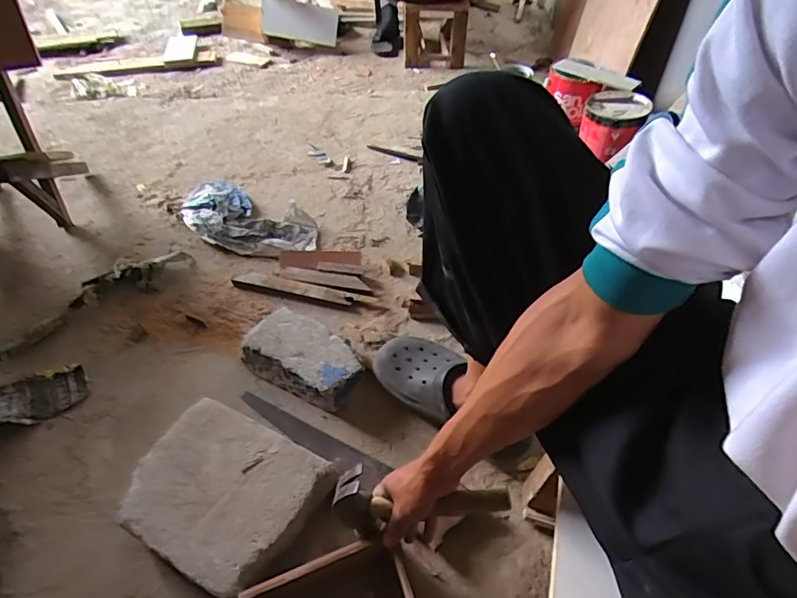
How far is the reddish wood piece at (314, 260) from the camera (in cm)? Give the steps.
Edge pixels: (278, 260), (361, 258)
Physical span ≈ 17.6 cm
Span in pixels = √((361 − 278)² + (260 − 258)²) = 83 px
Focal length ≈ 470 px
Distance = focal length × physical span ÷ span in pixels = 470 × 17.6 ÷ 83 = 99.7 cm
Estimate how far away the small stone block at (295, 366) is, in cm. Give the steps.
Edge pixels: (250, 330), (355, 383)
Physical span ≈ 20.7 cm
Span in pixels = √((355 − 250)² + (383 − 330)²) = 118 px
Distance = focal length × physical span ÷ span in pixels = 470 × 20.7 ÷ 118 = 82.4 cm
